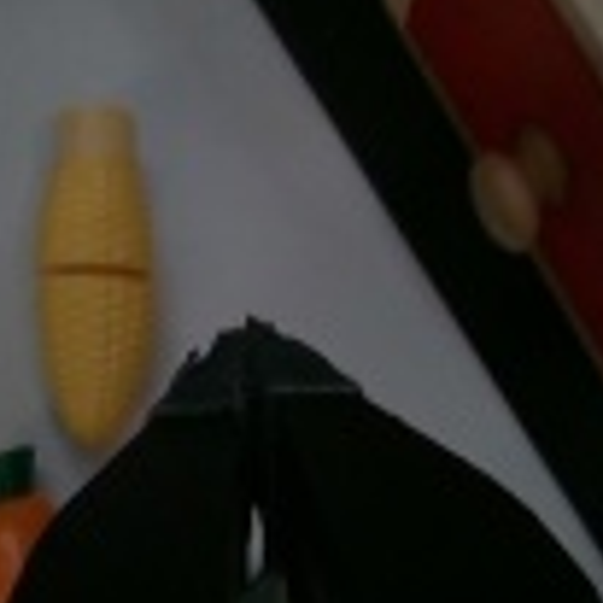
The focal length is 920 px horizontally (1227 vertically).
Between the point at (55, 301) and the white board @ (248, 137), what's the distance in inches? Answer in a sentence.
The real-world distance between the point at (55, 301) and the white board @ (248, 137) is approximately 3.0 in.
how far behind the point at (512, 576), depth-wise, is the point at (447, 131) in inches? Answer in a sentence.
The point at (447, 131) sits deeper in the scene than the point at (512, 576), by 8.9 in.
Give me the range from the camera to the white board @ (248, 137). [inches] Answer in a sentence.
In camera coordinates, the white board @ (248, 137) has a depth of 11.9 in.
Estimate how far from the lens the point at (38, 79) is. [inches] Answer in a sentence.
The point at (38, 79) lies at roughly 11.9 in from the camera.
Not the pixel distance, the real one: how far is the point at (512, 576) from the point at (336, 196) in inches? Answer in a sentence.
The distance from the point at (512, 576) to the point at (336, 196) is 8.8 in.
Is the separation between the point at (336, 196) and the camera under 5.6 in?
nope
